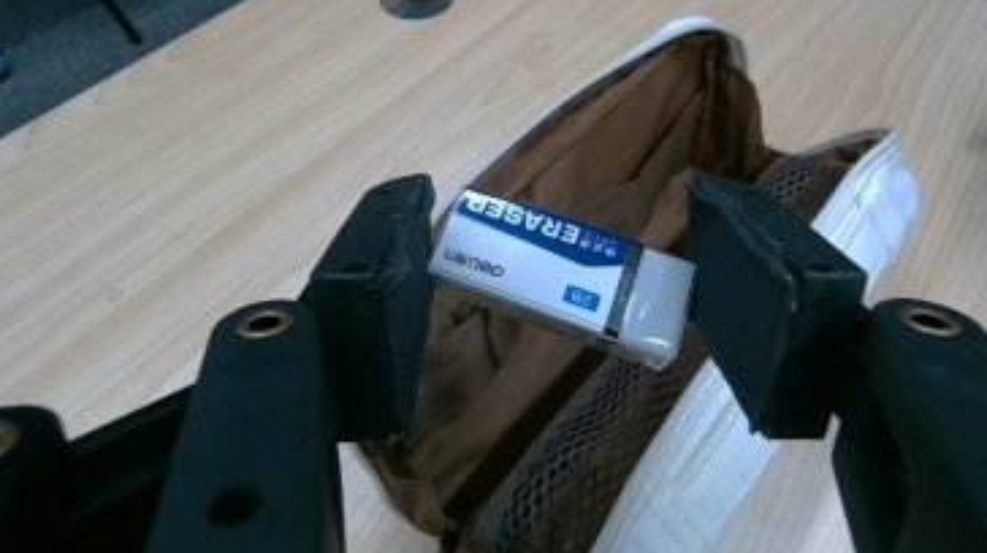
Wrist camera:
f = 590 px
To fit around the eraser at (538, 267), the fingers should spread 0.7 inches.
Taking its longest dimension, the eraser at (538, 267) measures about 1.6 inches.
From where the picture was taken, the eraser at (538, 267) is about 3.5 inches away.
